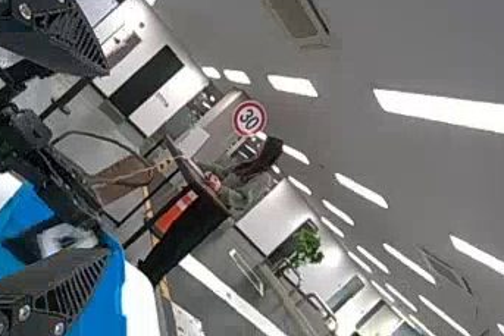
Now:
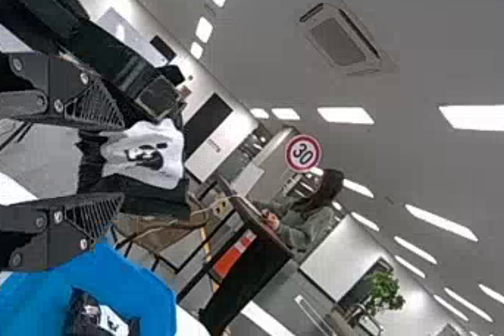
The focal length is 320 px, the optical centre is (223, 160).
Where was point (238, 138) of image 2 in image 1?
[188, 95]
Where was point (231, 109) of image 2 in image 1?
[182, 64]
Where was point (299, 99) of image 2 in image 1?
[251, 64]
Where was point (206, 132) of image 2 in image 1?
[155, 85]
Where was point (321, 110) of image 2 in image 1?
[270, 78]
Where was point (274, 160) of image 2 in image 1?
[221, 123]
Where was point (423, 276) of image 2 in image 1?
[342, 235]
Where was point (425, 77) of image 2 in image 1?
[366, 59]
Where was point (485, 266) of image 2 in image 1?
[390, 229]
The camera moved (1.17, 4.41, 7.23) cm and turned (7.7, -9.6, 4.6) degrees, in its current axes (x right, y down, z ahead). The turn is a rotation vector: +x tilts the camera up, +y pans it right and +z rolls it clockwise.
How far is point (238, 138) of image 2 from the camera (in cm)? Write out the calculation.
In image 1: (188, 95)
Lens distortion: small
Without the rotation = (188, 95) rotated by (-7.7, 9.6, -4.6) degrees = (239, 140)
Parallax in y = 140 - 138 = 2 px, too small to triangulate
Depth ≈ 782.8 cm
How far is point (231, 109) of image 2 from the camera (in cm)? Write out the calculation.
In image 1: (182, 64)
Lens distortion: small
Without the rotation = (182, 64) rotated by (-7.7, 9.6, -4.6) degrees = (231, 111)
Parallax in y = 111 - 109 = 2 px, too small to triangulate
Depth ≈ 781.9 cm
